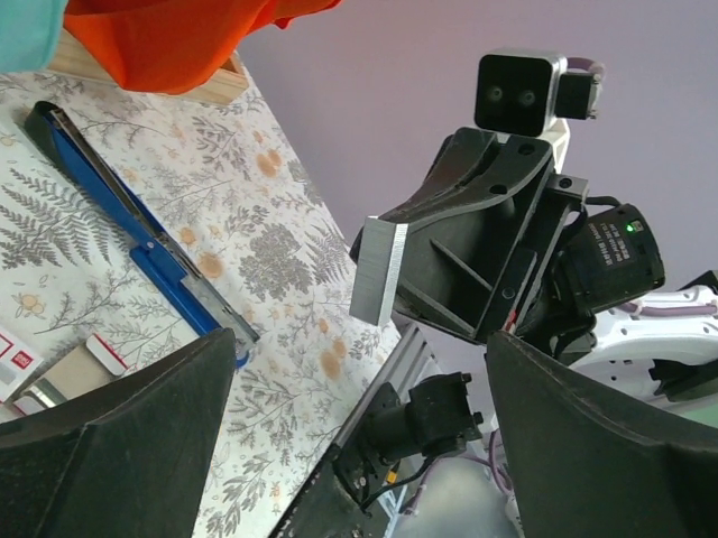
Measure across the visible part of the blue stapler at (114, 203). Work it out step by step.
Actual size ≈ 28.1 cm
Edges: (33, 110), (247, 356)
Apparent size = √((247 − 33)² + (356 − 110)²) = 326 px
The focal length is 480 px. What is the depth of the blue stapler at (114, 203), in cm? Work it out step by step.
Distance from the camera = focal length × actual size ÷ apparent size = 480 × 28.1 ÷ 326 = 41.4 cm
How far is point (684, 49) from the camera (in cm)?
65.5
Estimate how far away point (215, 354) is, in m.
0.127
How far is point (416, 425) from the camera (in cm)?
55.6
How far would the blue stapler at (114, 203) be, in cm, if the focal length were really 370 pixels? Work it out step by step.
Distance from the camera = focal length × actual size ÷ apparent size = 370 × 28.1 ÷ 326 = 31.9 cm
